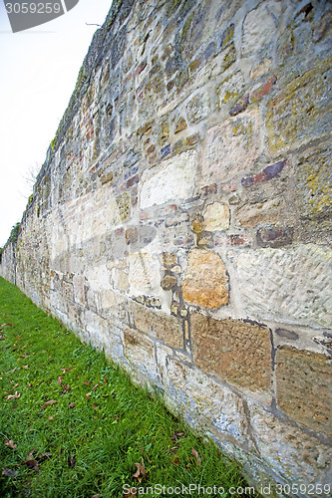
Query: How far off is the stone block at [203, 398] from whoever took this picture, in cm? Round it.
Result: 109 centimetres
